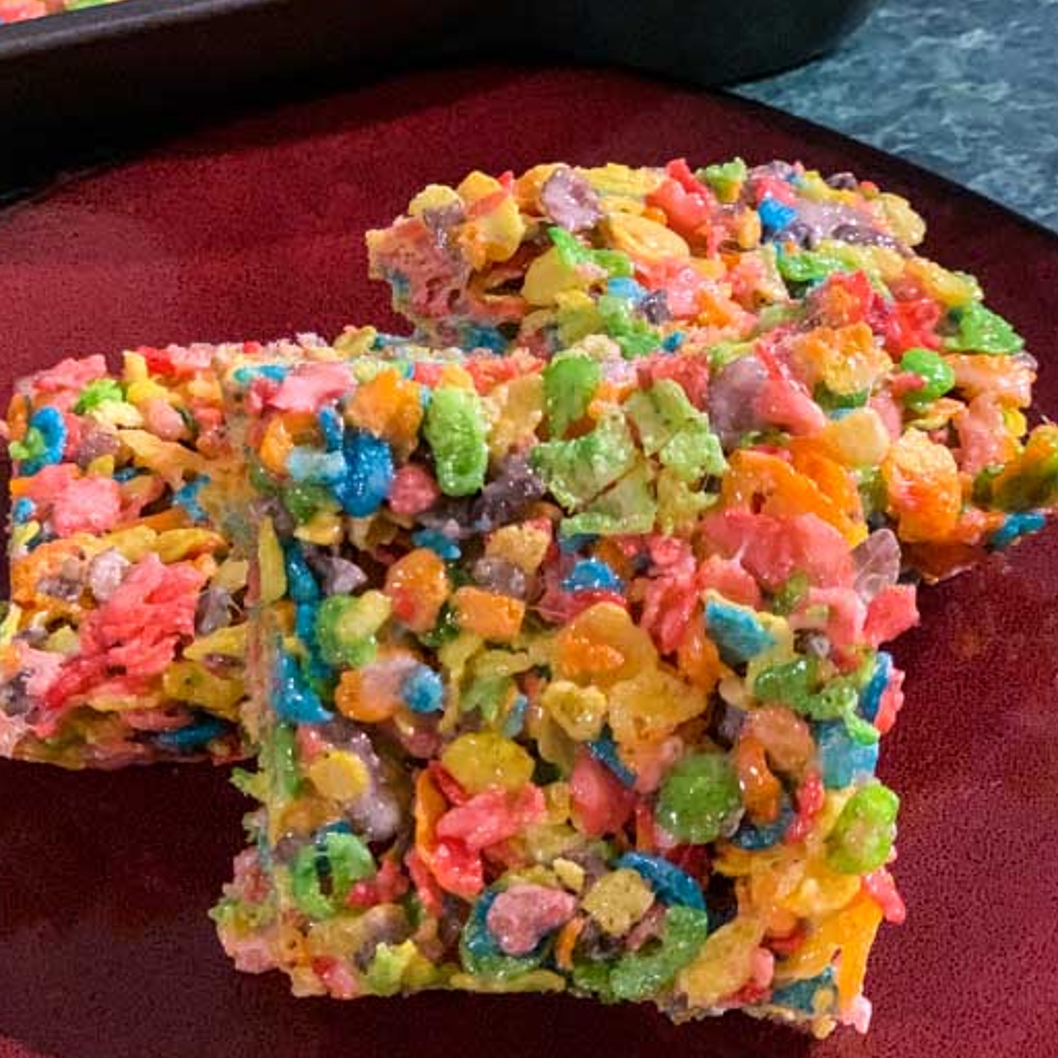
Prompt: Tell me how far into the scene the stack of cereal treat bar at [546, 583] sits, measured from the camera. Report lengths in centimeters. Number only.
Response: 27

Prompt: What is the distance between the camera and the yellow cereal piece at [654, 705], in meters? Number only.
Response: 0.27

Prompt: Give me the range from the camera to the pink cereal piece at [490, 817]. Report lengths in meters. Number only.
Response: 0.27

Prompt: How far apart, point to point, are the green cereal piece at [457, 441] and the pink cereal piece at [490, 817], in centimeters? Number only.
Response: 3

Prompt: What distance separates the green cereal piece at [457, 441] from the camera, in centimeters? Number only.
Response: 27

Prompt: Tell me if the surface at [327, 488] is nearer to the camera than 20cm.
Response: no

